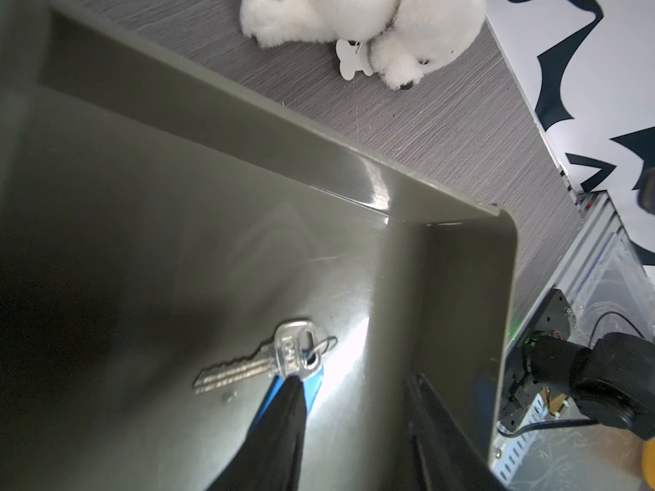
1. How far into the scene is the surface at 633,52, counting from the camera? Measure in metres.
0.329 metres
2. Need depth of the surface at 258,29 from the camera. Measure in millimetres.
254 millimetres
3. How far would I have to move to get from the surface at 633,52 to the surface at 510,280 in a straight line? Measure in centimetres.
47.9 centimetres
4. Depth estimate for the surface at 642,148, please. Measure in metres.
0.385 metres
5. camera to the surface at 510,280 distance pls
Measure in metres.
0.113 metres
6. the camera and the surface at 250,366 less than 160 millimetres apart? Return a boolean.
true
